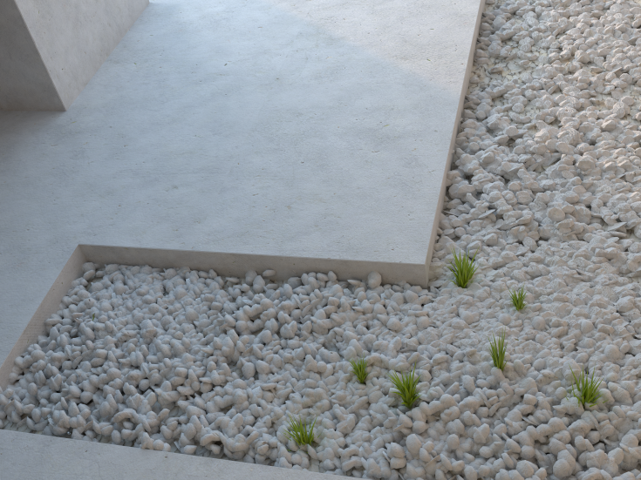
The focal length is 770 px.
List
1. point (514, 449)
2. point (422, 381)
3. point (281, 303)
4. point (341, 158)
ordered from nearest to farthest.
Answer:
point (514, 449)
point (422, 381)
point (281, 303)
point (341, 158)

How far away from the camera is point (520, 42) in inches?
131

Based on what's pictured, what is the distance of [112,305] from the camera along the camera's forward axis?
2521mm

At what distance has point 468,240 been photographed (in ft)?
8.11

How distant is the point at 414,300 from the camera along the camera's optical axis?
7.58 ft

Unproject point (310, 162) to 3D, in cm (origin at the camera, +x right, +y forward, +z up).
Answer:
(-4, 278, 28)

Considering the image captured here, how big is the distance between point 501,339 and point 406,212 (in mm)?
649

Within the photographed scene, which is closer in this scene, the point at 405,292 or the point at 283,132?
the point at 405,292

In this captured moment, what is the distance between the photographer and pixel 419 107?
2924mm

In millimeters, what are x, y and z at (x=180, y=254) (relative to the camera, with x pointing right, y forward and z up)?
(-466, 2562, -50)

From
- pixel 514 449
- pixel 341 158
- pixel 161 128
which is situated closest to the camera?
pixel 514 449

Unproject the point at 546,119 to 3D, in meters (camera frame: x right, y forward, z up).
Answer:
(0.84, 2.90, 0.45)

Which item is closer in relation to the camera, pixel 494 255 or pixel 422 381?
pixel 422 381

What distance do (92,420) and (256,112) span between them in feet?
4.63

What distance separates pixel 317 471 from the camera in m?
1.98

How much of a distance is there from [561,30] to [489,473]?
2178 mm

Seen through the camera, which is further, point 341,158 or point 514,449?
point 341,158

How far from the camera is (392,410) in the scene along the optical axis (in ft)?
6.71

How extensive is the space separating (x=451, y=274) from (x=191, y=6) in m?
2.18

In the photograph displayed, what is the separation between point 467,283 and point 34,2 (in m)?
2.04

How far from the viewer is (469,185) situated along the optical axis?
2627mm

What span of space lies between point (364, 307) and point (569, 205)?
76 cm

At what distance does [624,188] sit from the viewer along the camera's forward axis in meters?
2.54
